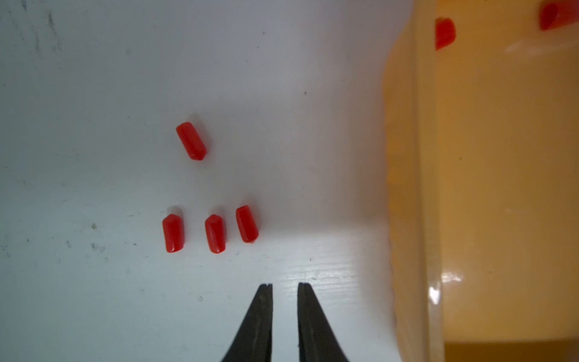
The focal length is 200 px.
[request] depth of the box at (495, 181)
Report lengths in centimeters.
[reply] 12.2
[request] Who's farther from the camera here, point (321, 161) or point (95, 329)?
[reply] point (95, 329)
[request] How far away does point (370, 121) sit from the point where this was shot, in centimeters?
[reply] 12.8
